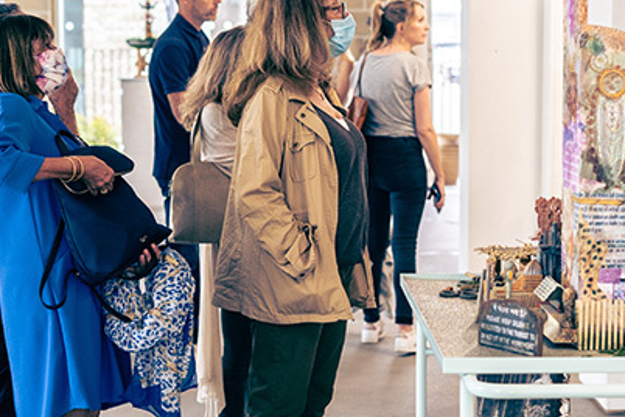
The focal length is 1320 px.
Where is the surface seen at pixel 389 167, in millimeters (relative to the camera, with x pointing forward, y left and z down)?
(6072, -355, -190)

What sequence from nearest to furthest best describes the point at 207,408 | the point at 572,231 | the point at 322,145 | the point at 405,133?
the point at 572,231 → the point at 322,145 → the point at 207,408 → the point at 405,133

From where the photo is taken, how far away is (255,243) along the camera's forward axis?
3.23 meters

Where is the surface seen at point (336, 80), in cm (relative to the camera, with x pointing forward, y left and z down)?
(670, -12, -65)

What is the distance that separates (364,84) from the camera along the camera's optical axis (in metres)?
6.11

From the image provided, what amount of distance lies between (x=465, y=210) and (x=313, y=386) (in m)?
3.66

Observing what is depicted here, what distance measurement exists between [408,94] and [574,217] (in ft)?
11.0

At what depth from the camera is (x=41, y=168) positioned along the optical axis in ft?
10.1

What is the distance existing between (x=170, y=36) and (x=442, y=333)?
88.0 inches

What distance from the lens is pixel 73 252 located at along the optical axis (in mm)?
3123

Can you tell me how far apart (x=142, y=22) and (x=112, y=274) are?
1127 centimetres

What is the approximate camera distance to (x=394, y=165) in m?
6.07

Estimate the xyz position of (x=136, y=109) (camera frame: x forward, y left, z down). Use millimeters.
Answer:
(10485, 1397, -782)

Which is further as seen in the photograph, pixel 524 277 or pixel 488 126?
pixel 488 126

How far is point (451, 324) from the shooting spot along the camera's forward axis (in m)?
2.92

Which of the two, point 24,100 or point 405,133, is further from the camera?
point 405,133

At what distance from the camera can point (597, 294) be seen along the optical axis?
8.86ft

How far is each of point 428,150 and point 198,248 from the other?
1.77m

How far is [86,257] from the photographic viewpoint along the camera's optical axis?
3.10 meters

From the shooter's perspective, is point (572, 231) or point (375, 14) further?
point (375, 14)

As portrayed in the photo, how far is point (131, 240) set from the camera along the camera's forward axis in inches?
124

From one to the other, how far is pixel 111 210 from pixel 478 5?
13.7 ft

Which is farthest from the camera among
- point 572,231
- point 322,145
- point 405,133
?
point 405,133
